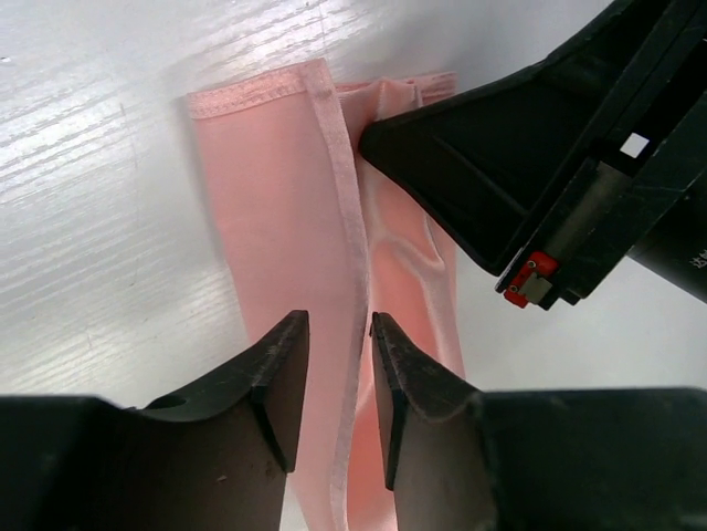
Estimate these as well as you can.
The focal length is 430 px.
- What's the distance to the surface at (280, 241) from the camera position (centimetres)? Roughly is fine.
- 18 cm.
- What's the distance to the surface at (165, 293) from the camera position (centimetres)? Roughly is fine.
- 18 cm.
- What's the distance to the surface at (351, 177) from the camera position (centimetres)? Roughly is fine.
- 17 cm.
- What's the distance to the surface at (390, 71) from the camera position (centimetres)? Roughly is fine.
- 18 cm.
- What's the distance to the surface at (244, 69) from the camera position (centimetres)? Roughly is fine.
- 16 cm.
